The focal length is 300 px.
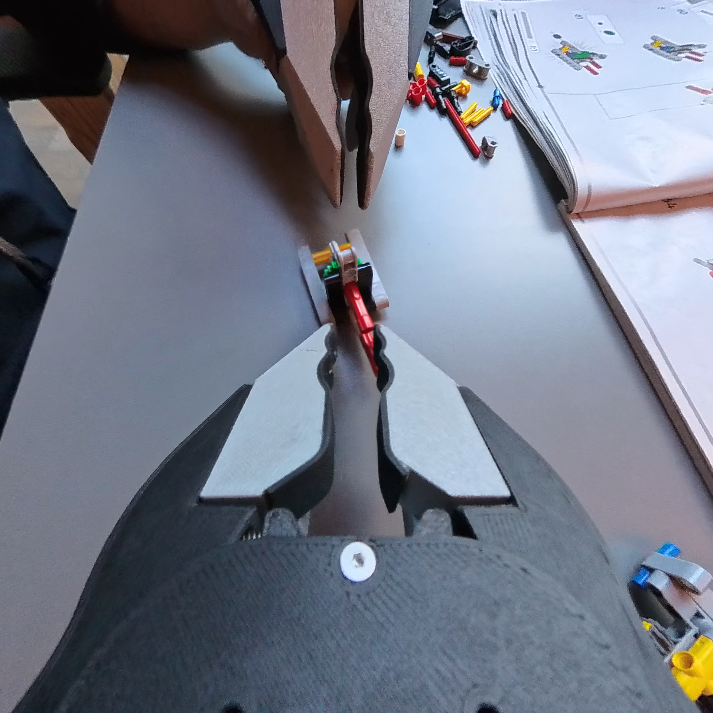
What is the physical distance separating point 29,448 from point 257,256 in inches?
6.14

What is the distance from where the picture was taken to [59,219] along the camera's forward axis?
241mm

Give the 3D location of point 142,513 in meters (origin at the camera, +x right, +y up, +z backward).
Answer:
(-0.043, -0.032, -0.060)

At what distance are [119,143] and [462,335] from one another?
0.291 m

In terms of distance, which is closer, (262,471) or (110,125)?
(262,471)

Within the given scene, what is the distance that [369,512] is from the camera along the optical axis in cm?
14.1

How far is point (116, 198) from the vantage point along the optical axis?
20.9 centimetres

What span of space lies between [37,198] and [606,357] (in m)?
0.405

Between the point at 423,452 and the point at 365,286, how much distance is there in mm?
107

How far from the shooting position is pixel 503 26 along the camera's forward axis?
271 mm

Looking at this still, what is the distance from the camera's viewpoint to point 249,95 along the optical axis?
24.9 cm

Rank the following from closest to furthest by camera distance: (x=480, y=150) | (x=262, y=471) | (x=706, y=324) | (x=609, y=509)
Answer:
(x=262, y=471), (x=609, y=509), (x=706, y=324), (x=480, y=150)

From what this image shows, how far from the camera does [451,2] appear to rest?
0.947 ft

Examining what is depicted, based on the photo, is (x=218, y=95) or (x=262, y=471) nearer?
(x=262, y=471)

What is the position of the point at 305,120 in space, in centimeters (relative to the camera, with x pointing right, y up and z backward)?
(-2.5, 11.5, -14.6)

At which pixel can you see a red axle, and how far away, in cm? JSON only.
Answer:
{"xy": [362, 324], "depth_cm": 14.9}

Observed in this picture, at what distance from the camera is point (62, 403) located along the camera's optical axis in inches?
6.27

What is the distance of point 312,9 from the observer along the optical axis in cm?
13.3
